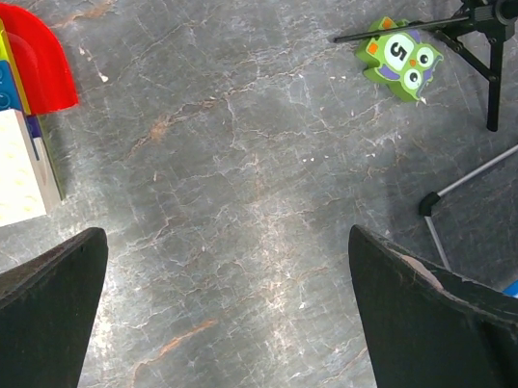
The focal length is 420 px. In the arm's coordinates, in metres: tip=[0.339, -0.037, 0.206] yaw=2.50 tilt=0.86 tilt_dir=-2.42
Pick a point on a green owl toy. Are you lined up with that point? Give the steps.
Green owl toy: pixel (399, 56)
Spot straight below the gripper: (173, 197)
Offset right in the image ≈ 0.194 m
Offset up in the image ≈ 0.119 m
Image right, in the arm's axes = (cos(yaw), sin(yaw)) = (cos(2.50), sin(2.50)) = (-0.801, 0.598)
Image up, in the arm's axes = (-sin(yaw), cos(yaw)) = (-0.598, -0.801)
Move = offset right × image right + offset up × image up = 0.194 × (-0.801, 0.598) + 0.119 × (-0.598, -0.801) = (-0.227, 0.021) m
Target = tip + move = (0.339, -0.037) + (-0.227, 0.021) = (0.112, -0.016) m
Distance to move = √((-0.227)² + 0.021²) = 0.228 m
Lined up (within 0.02 m)? 0.228 ≥ 0.02, so no
